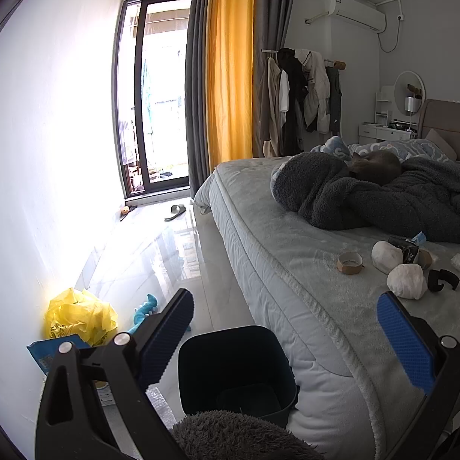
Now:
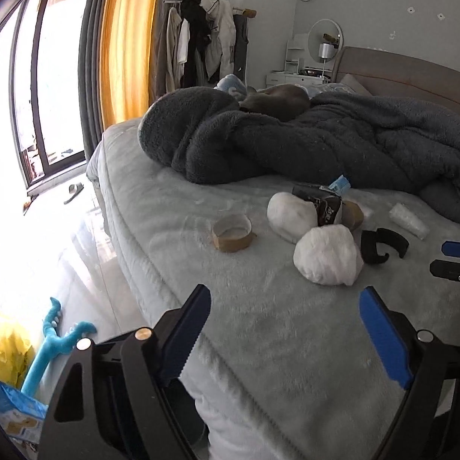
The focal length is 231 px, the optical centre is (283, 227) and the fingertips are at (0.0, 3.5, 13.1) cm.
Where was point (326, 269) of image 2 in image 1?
[405, 287]
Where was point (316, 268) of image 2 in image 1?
[399, 286]
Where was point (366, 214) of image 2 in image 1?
[434, 259]
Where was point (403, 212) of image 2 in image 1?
out of view
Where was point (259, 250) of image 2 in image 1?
[365, 275]
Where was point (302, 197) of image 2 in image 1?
[394, 245]
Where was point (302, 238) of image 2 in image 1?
[392, 270]
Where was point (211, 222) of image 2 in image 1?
[334, 255]
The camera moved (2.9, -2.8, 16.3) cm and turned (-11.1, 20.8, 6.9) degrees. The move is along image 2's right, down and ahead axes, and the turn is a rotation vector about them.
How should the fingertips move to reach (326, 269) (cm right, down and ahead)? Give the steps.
Match in image 1: (405, 287)
Lens distortion: too large to triangulate
Depth: about 20.6 cm
Right of the camera: about 3.9 cm
Down from the camera: about 3.9 cm
Offset = (right, down, depth) - fingertips = (3.9, 3.9, 20.6) - (0.0, 3.5, 13.1) = (3.9, 0.4, 7.5) cm
Between the fingers? no
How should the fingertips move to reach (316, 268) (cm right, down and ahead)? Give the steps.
Match in image 1: (399, 286)
Lens distortion: too large to triangulate
Depth: about 20.9 cm
Right of the camera = (x - centre x) * depth / focal length = (316 - 283) * 20.9 / 231 = 3.0 cm
Down from the camera = (y - centre y) * depth / focal length = (268 - 227) * 20.9 / 231 = 3.7 cm
Offset = (right, down, depth) - fingertips = (3.0, 3.7, 20.9) - (0.0, 3.5, 13.1) = (3.0, 0.2, 7.8) cm
Between the fingers? no
